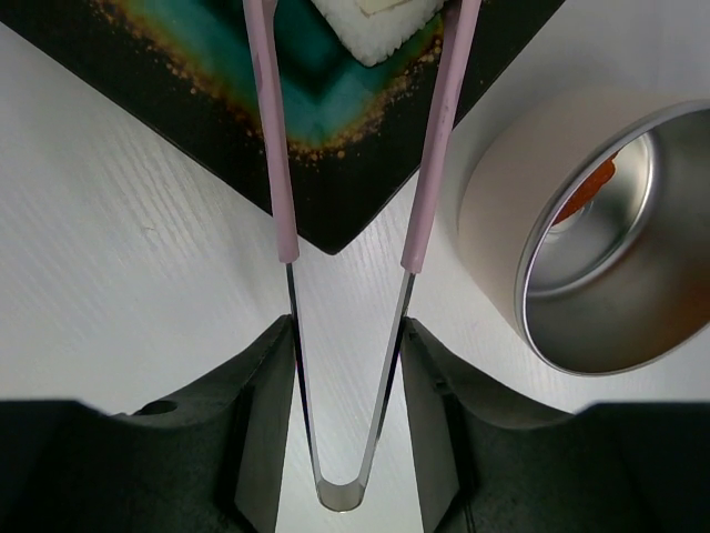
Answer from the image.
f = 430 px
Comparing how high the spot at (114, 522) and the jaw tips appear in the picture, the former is lower.
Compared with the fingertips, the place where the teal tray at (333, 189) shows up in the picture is higher.
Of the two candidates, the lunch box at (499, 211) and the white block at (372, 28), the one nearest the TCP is the lunch box.
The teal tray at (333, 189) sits 2.1 inches from the gripper's fingertips.
